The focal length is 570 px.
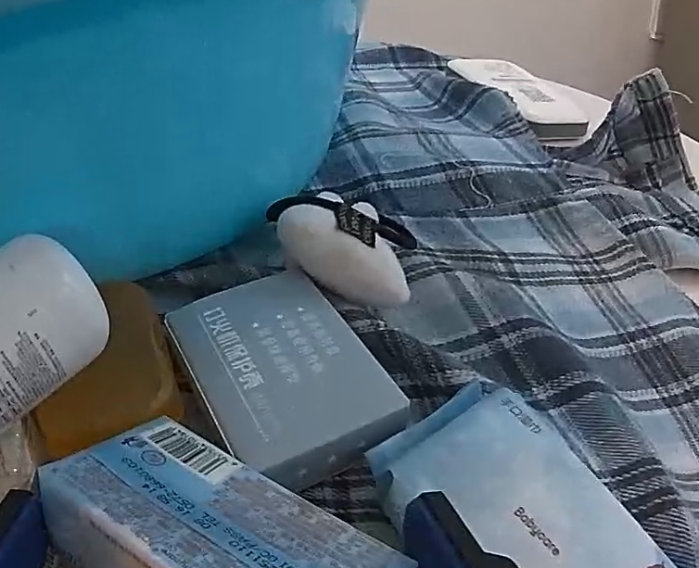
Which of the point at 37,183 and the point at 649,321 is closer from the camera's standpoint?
the point at 37,183

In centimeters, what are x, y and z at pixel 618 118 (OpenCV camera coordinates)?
(14.0, -8.5, 26.0)

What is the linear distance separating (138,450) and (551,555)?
9.5 centimetres

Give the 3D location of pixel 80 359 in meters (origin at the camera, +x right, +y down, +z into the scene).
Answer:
(-0.065, 0.018, 0.127)

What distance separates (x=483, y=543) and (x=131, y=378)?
101 millimetres

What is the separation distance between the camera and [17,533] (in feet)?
0.269

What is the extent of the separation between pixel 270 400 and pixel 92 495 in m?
0.054

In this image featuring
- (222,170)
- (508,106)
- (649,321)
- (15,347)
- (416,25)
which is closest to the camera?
(15,347)

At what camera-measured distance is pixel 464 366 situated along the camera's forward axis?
16.5 cm

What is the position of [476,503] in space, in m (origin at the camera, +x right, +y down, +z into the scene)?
(0.030, 0.048, 0.120)

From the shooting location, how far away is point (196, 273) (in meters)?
0.189

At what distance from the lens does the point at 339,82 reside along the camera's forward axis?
19.9cm

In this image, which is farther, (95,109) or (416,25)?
(416,25)

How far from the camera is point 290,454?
0.425 ft

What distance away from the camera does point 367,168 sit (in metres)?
0.247

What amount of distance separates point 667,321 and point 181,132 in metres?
0.180

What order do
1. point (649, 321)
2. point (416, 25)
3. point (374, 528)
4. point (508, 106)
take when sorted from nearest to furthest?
point (374, 528)
point (649, 321)
point (508, 106)
point (416, 25)

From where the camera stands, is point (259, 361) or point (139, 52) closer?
point (139, 52)

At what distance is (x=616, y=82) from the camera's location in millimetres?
1572

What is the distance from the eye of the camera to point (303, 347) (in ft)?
0.508

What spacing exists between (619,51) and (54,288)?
5.948 ft

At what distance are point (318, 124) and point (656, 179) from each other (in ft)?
0.634

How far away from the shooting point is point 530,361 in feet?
0.562
